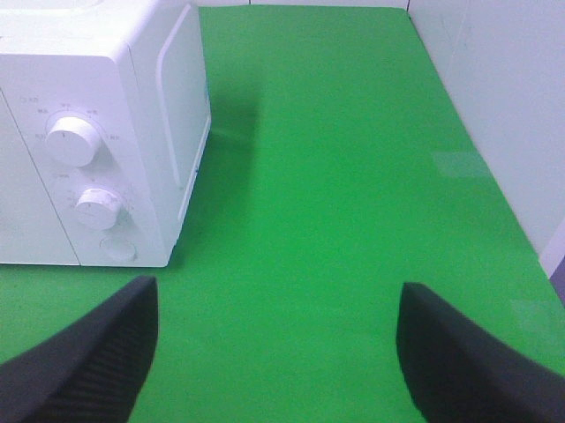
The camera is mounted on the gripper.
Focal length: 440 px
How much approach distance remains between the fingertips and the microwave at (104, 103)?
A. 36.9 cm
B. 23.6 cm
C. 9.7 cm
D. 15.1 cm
B. 23.6 cm

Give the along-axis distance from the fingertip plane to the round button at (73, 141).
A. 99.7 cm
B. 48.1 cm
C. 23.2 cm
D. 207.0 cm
C. 23.2 cm

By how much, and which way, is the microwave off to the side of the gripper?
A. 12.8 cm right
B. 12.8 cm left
B. 12.8 cm left

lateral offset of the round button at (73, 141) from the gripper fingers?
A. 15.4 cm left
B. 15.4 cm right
A. 15.4 cm left

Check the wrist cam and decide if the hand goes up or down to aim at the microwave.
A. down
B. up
B. up

